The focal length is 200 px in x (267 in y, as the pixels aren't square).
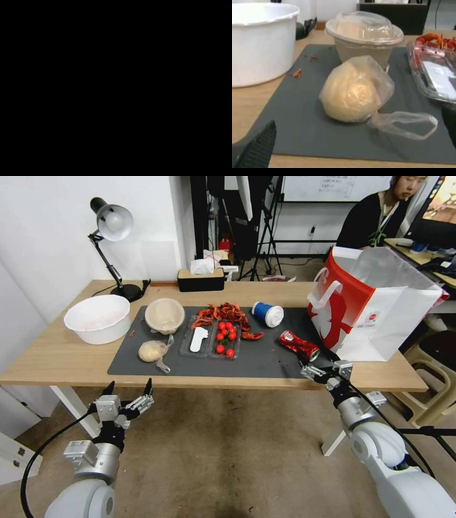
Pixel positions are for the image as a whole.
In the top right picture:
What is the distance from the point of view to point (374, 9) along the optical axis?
2.203ft

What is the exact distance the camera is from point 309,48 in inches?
21.99

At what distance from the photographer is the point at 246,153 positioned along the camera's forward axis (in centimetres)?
8.2

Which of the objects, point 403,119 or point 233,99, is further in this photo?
point 233,99

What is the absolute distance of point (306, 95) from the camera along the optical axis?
0.34 metres

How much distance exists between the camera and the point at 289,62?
1.382 feet

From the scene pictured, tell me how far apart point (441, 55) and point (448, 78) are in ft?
0.31

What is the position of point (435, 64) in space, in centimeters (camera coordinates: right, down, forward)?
(17.8, -2.8, 39.7)

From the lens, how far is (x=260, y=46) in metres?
0.34

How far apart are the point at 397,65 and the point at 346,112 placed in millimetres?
229

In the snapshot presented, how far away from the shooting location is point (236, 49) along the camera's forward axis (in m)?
0.33

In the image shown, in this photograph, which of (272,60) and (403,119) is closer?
(403,119)

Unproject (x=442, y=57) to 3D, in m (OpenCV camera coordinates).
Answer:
(0.211, -0.043, 0.437)

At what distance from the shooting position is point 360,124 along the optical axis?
0.893 feet

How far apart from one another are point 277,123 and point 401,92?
0.668ft

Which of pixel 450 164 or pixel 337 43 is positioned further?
pixel 337 43

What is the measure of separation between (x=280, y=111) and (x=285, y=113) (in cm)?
1.1
